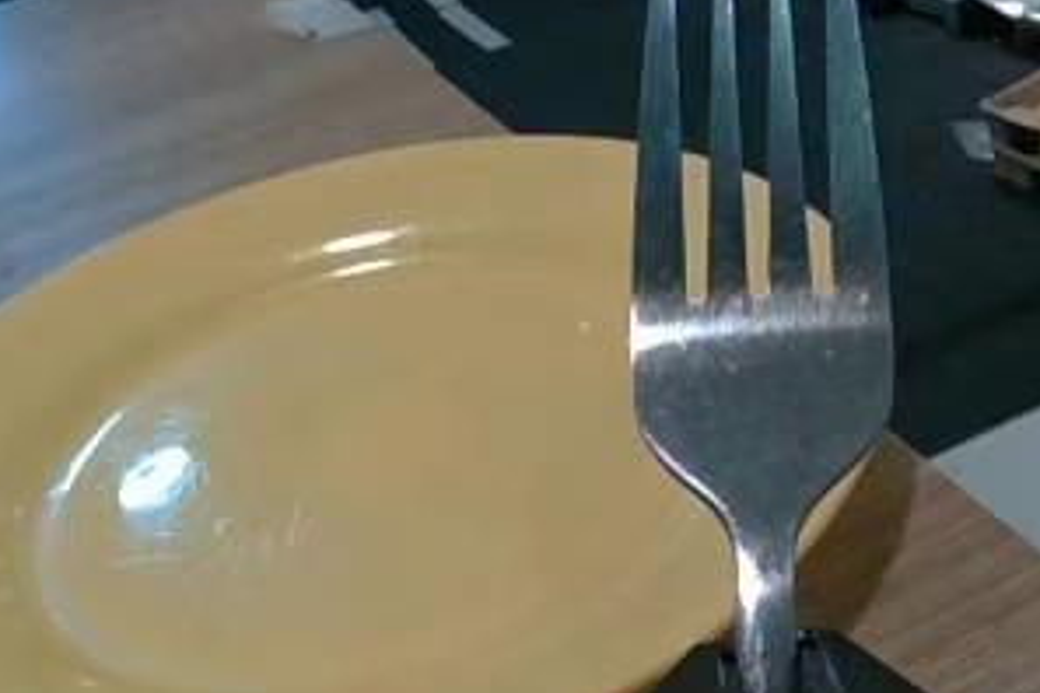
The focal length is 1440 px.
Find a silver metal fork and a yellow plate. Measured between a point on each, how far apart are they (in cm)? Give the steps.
Silver metal fork: at (761, 386), depth: about 12.8 cm
Yellow plate: at (278, 516), depth: about 27.4 cm
Gap across the image: about 7.7 cm
Depth gap = 27.4 - 12.8 = 14.6 cm
Straight-line distance = sqrt(gap across the image^2 + depth gap^2) = sqrt(7.7^2 + 14.6^2) = 16.5 cm
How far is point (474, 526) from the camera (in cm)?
25.6
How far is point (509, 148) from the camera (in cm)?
35.3
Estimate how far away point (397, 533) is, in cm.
26.1
